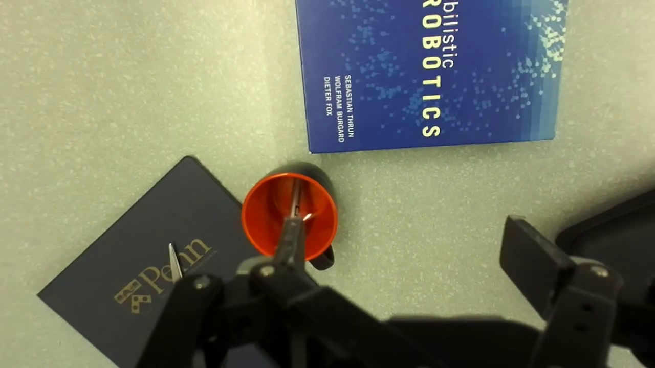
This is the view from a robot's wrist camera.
Do you think the surface at x=336, y=347 or the surface at x=437, y=144 is closer to the camera?
(A) the surface at x=336, y=347 (B) the surface at x=437, y=144
-> A
Which object lies further away from the lens, the surface at x=257, y=343 or the surface at x=19, y=180?
(A) the surface at x=257, y=343 (B) the surface at x=19, y=180
-> B
Range to the surface at x=393, y=346?
(A) 14.5cm (B) 27.8cm (C) 4.0cm (D) 7.6cm
-> D
what is distance of the surface at x=40, y=183 to the camera
(A) 123.7cm (B) 74.0cm (C) 44.3cm (D) 206.9cm
-> C
